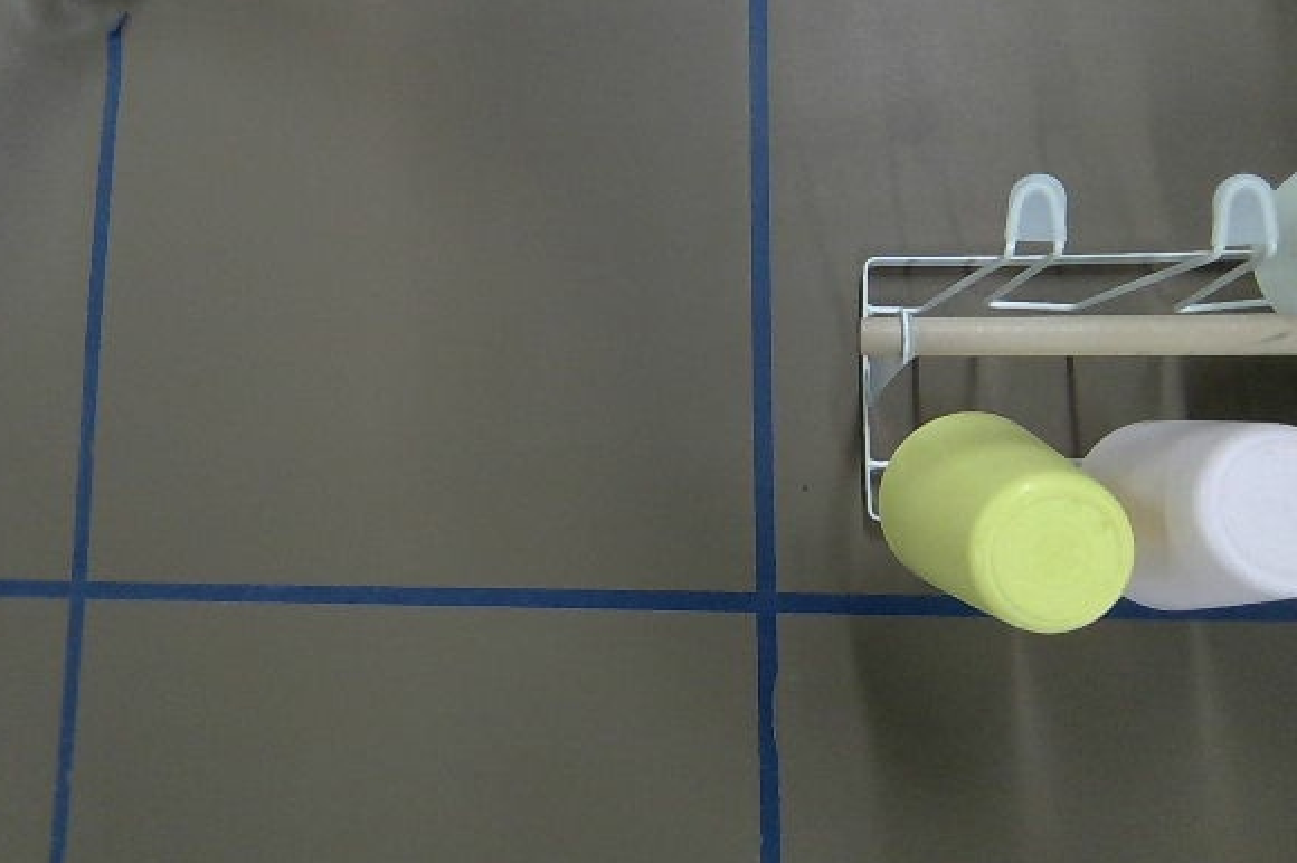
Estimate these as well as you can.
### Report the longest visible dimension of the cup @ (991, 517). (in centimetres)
About 10.0 cm.

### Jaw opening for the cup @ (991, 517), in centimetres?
It measures about 6.3 cm.

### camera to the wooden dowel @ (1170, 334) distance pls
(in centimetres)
Approximately 33.9 cm.

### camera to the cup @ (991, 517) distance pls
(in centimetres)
I'd estimate 35.2 cm.

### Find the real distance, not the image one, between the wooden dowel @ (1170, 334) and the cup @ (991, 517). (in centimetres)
approx 8.3 cm

